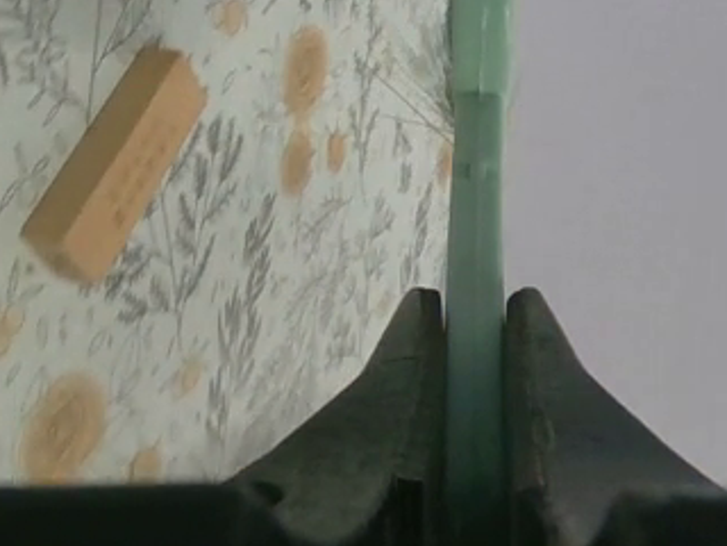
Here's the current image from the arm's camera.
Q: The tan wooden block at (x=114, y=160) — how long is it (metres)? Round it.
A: ~0.08 m
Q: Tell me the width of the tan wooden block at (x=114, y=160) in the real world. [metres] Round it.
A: ~0.03 m
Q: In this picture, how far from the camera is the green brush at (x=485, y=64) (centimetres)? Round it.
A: ~16 cm
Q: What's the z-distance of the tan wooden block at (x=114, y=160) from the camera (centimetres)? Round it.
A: ~29 cm
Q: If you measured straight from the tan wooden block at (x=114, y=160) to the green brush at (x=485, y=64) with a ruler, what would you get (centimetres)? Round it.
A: ~17 cm
